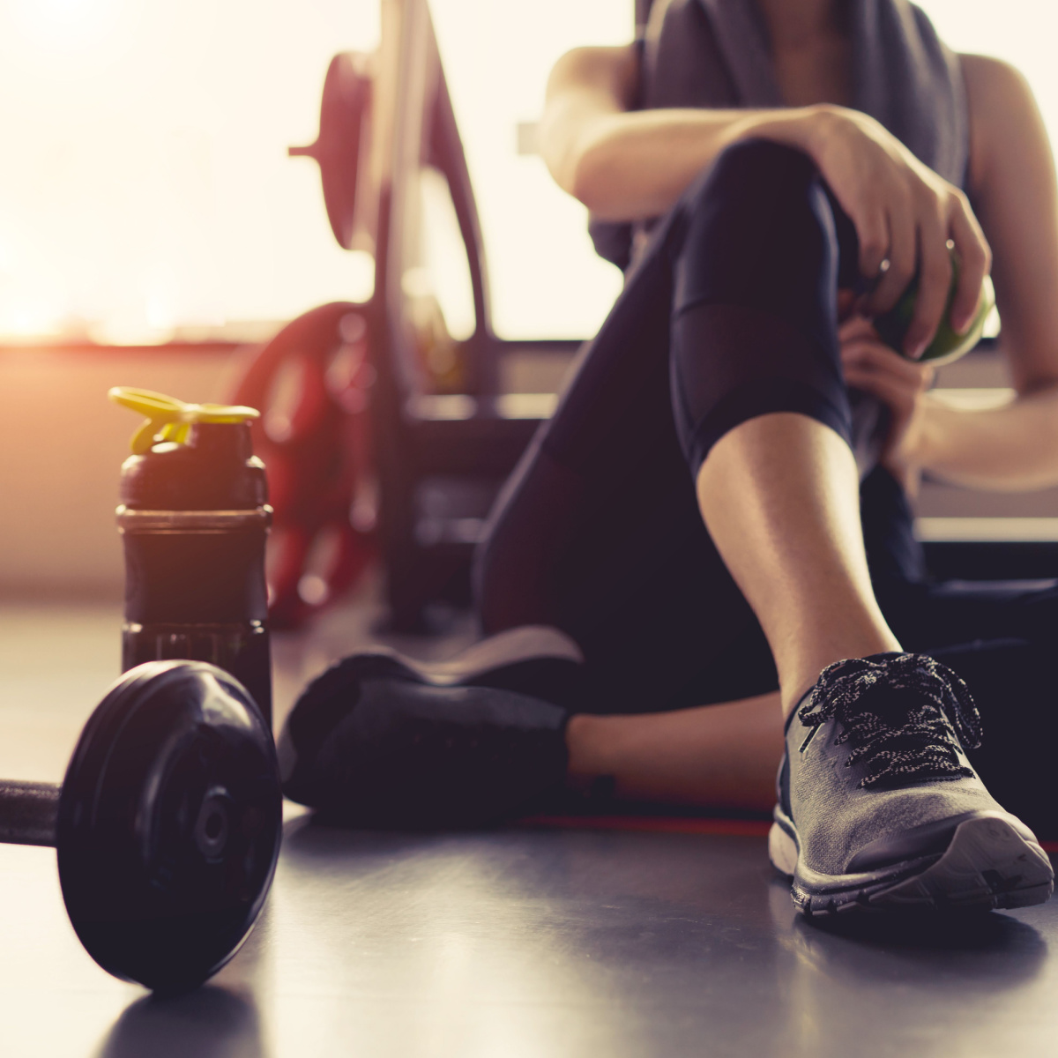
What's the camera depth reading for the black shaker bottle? about 42.8in
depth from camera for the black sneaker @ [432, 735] about 44.3in
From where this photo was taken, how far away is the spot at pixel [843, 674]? about 36.4in
